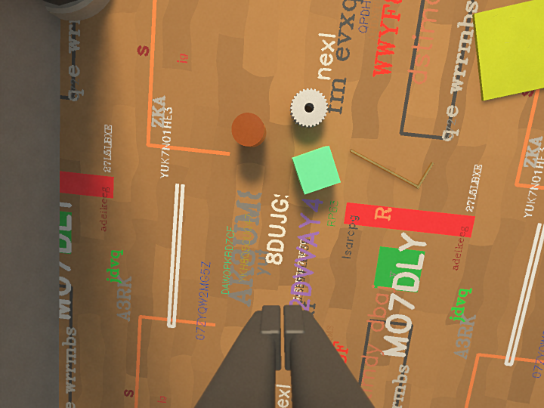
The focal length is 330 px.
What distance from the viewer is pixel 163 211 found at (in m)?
0.336

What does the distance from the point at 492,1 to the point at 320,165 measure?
8.48 inches

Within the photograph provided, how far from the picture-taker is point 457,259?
0.336 metres

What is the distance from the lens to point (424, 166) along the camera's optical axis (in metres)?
0.323

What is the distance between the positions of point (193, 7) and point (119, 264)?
26.3 cm

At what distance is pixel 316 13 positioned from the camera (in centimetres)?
30.3

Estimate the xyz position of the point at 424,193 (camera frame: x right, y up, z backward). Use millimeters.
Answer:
(151, 11, -327)

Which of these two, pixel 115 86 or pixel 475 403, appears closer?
pixel 115 86

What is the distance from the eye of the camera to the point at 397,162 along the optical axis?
32.3cm

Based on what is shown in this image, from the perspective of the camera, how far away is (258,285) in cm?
34.6

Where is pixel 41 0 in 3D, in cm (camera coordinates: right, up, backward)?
(-19.9, 17.5, -28.4)

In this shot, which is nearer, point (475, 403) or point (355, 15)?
point (355, 15)

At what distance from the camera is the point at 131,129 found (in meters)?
0.324

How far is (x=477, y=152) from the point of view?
31.9 cm

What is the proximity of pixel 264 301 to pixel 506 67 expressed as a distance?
323 millimetres

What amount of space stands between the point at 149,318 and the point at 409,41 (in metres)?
0.381
